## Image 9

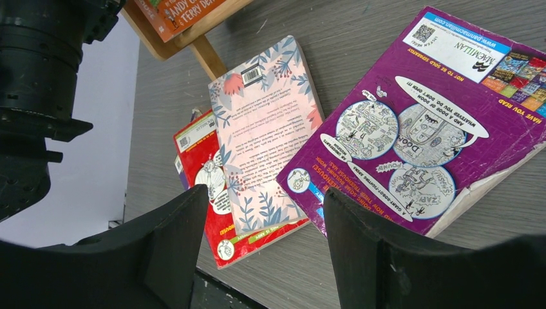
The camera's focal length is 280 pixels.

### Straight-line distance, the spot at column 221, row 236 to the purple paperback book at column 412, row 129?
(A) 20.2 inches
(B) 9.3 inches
(B)

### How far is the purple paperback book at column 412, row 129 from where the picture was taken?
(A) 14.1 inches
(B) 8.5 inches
(B)

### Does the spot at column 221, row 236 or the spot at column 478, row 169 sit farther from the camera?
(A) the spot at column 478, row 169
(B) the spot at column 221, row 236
(B)

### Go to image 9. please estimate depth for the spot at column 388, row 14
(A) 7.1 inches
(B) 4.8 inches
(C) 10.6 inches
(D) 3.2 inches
(C)

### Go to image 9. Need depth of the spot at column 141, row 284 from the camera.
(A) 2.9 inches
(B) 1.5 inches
(A)

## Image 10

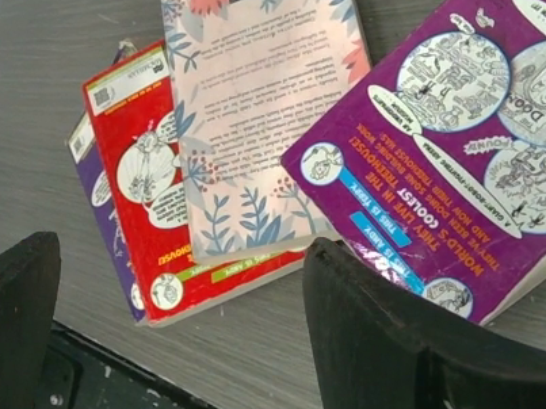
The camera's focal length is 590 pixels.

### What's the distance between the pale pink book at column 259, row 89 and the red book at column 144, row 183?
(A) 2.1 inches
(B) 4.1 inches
(B)

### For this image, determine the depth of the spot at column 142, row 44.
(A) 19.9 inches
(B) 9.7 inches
(A)

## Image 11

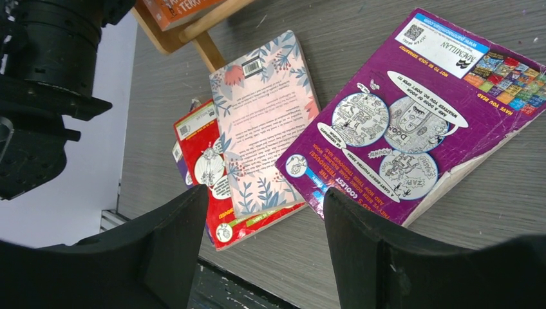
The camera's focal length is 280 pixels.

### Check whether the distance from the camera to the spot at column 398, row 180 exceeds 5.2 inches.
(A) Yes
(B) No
(A)

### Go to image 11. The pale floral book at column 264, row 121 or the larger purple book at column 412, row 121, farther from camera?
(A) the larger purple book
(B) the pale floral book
(B)

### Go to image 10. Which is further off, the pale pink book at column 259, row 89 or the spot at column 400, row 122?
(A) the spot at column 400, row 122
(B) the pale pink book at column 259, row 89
(B)

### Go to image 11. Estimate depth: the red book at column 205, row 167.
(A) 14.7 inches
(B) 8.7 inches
(A)

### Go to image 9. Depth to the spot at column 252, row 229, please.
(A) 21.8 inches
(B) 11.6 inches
(B)

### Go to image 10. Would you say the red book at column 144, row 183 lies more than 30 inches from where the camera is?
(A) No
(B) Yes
(A)

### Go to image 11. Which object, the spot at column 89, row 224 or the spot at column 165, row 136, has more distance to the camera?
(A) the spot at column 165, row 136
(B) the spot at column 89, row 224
(B)

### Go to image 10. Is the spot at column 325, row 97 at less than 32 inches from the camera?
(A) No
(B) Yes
(B)

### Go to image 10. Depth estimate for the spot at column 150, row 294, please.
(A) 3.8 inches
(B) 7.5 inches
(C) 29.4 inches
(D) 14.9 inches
(D)

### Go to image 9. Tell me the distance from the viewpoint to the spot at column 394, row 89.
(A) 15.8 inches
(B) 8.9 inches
(B)

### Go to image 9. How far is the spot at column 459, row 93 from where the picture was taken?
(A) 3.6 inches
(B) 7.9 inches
(B)

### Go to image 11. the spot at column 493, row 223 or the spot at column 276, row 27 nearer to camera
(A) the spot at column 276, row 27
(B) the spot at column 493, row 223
(B)

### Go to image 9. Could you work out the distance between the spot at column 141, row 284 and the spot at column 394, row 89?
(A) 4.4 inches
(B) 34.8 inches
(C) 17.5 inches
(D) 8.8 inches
(D)

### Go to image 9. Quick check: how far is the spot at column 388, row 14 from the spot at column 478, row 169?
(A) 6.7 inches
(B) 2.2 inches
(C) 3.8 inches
(A)

